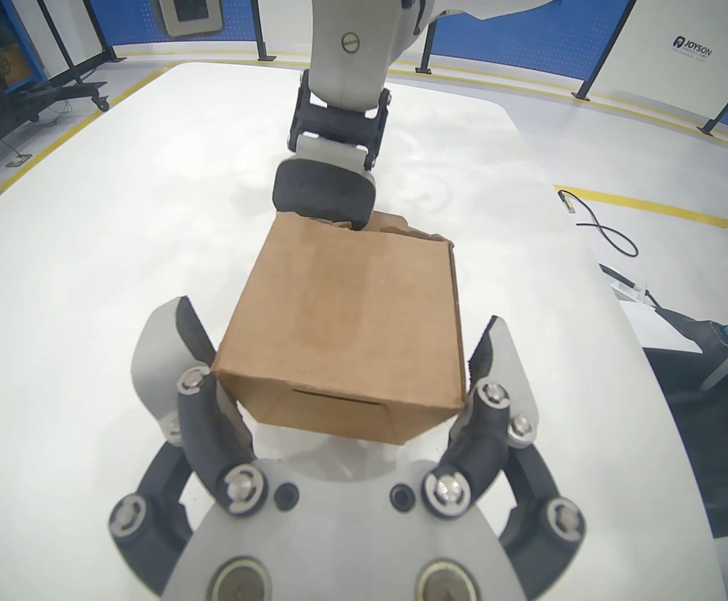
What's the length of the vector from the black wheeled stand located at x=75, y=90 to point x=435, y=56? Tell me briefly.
I'd say 110.3 in.
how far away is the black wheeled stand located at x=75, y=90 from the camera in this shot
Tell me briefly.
Estimated at 61.9 in.
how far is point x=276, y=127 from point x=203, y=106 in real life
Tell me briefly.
I get 4.9 in.
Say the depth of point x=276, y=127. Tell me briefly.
Point x=276, y=127 sits about 13.4 in away.
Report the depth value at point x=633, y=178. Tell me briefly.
60.7 in from the camera.
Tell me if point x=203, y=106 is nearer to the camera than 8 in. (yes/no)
no
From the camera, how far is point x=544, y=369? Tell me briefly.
Depth: 7.1 in.
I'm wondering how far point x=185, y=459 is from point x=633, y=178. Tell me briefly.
Just about 97.8 in.
